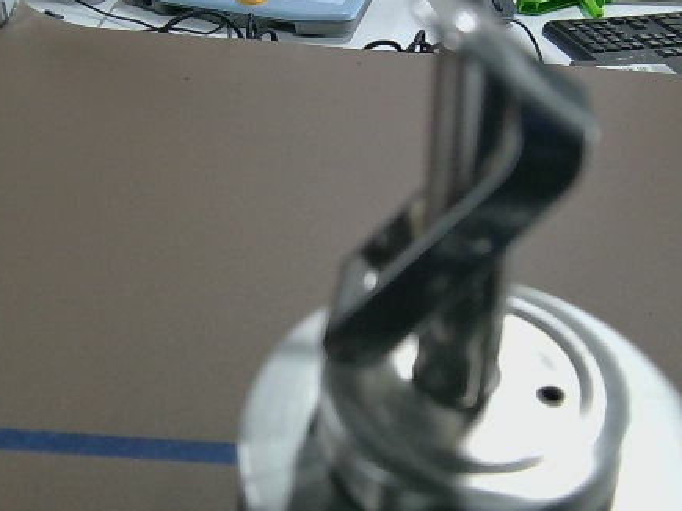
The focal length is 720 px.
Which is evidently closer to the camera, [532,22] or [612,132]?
[612,132]

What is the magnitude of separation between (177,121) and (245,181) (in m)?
0.086

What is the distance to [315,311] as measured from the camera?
0.370m

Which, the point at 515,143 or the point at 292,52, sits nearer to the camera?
the point at 515,143

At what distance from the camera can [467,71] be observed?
124 mm

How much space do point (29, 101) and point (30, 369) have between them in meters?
0.252

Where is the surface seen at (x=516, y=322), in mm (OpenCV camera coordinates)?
(42, 16, 172)

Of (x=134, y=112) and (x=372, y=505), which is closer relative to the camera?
(x=372, y=505)

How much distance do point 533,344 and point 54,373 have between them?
0.241 meters

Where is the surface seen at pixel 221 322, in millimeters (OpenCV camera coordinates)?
(-59, 33, 362)

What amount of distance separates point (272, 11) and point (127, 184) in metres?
0.462

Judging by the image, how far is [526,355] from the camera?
6.48 inches

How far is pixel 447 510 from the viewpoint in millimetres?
141

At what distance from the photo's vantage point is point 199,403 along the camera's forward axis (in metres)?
0.324

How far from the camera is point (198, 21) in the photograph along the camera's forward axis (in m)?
0.853

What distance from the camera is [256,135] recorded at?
1.629 ft

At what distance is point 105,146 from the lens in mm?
474

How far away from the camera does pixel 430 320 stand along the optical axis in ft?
0.472

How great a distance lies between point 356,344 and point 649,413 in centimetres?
7.1

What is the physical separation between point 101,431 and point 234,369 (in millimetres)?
63

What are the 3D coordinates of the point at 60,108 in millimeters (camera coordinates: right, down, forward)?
(-195, -102, 504)

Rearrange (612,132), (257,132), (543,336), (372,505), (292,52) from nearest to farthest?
(372,505), (543,336), (257,132), (612,132), (292,52)

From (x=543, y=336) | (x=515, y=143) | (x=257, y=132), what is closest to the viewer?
(x=515, y=143)
